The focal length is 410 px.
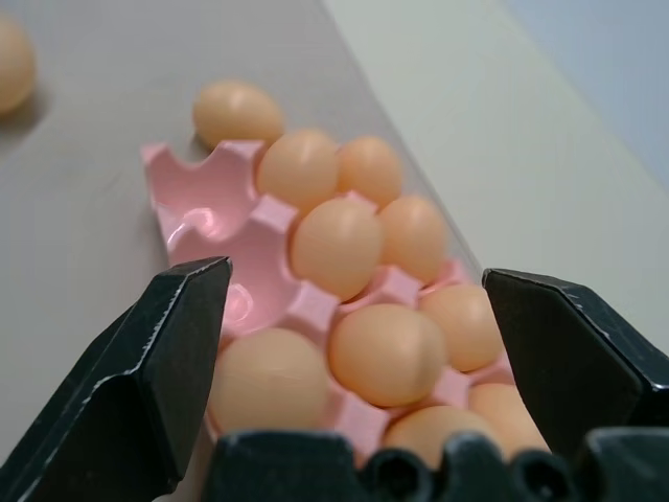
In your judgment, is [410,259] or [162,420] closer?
[162,420]

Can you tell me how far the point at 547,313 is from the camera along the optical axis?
0.077 m

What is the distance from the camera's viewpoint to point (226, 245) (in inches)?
6.74

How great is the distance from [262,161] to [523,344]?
0.143 m

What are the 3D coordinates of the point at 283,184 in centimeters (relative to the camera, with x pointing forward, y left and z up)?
(18.9, 2.1, 3.0)

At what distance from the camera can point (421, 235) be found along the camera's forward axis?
0.194 m

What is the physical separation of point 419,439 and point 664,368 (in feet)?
0.306

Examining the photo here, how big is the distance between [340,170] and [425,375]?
0.356 feet

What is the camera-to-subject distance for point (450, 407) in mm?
144

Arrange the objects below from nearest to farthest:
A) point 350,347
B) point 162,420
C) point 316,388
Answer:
1. point 162,420
2. point 316,388
3. point 350,347

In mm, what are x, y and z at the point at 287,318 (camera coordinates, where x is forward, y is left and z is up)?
(152, 15, -25)

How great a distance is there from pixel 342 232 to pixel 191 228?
0.194ft

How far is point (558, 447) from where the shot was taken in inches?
2.87

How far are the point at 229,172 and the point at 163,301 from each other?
0.441ft

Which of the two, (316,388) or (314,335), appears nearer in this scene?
(316,388)

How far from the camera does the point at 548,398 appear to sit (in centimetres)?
7.7

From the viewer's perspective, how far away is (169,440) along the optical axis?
0.063 meters

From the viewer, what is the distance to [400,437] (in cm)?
13.9

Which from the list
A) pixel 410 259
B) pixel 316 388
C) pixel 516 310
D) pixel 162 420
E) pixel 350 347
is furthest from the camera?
pixel 410 259

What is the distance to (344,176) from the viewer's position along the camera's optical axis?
8.22 inches

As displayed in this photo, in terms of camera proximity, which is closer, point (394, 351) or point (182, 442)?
point (182, 442)

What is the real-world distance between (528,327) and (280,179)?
0.131 m

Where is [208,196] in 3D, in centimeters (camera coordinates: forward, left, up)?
(19.3, 5.6, 2.5)
